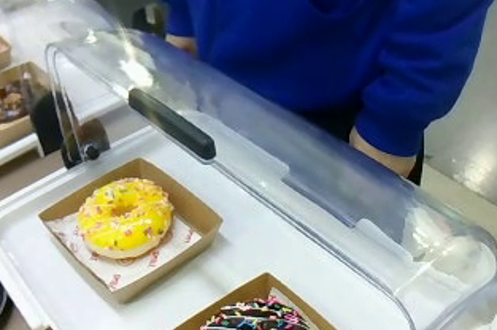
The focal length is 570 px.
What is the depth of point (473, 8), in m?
0.479
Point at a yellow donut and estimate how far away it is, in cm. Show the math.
Position in the image: (126, 214)
Edge pixels: (78, 218), (170, 218)
Apparent span = 170 - 78 = 92 px
Real span ~ 9.4 cm
Distance from the camera = focal length * real span / apparent span = 570 * 9.4 / 92 = 58.2 cm
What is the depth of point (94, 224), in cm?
54.9
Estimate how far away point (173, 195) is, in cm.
58.2
